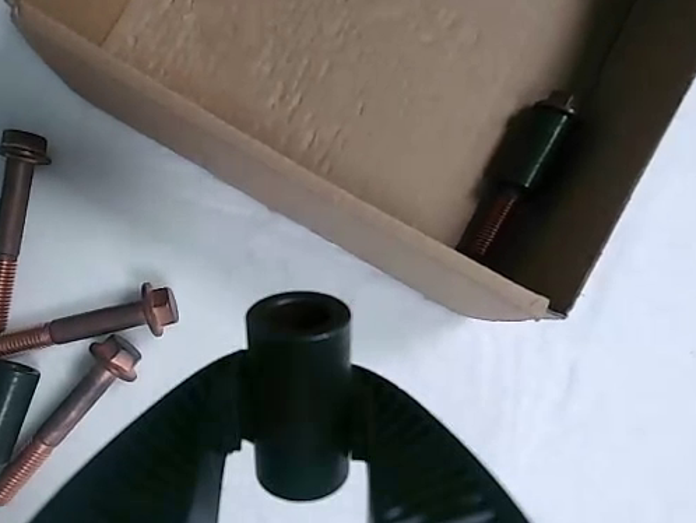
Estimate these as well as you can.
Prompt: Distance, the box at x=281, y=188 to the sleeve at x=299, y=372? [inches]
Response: approximately 4.3 inches

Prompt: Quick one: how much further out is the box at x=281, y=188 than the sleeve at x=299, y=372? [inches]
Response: approximately 3.9 inches

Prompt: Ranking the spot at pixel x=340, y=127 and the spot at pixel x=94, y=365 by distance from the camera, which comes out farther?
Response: the spot at pixel x=340, y=127

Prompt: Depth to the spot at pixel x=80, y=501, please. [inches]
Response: approximately 3.5 inches

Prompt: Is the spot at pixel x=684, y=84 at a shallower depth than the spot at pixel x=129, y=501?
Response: no

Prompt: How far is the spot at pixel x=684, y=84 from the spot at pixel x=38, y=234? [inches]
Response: approximately 9.3 inches

